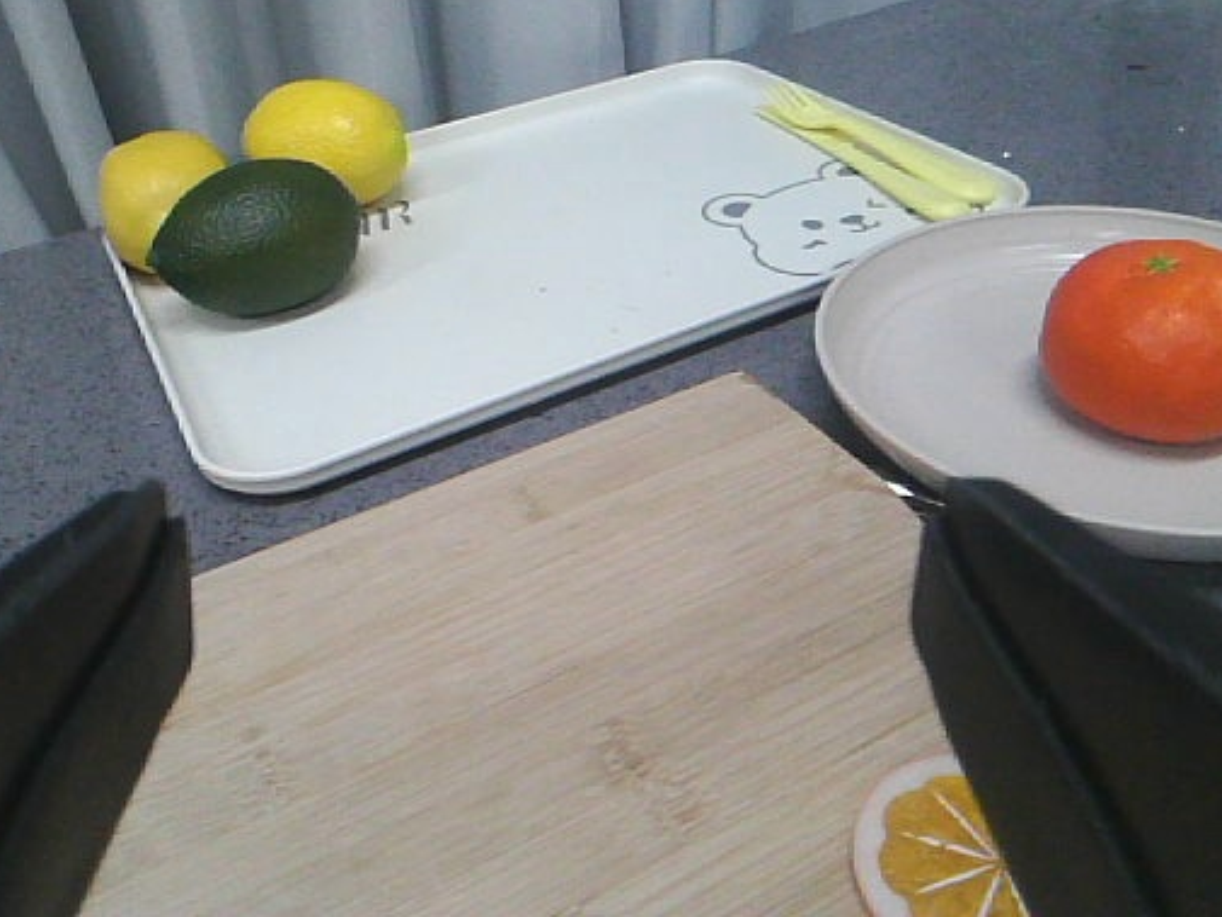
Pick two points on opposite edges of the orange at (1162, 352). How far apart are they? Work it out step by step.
True size ~ 6.4 cm
Endpoints: (1162, 240), (1162, 441)
Size in pixels = 441 - 240 = 201 px
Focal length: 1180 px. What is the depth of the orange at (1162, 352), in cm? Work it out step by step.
Depth = focal length * true size / size in pixels = 1180 * 6.4 / 201 = 37.6 cm
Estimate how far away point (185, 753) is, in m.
0.30
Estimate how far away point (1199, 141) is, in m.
0.59
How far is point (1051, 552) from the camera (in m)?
0.09
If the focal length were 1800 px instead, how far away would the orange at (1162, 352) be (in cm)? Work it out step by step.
Depth = focal length * true size / size in pixels = 1800 * 6.4 / 201 = 57.3 cm
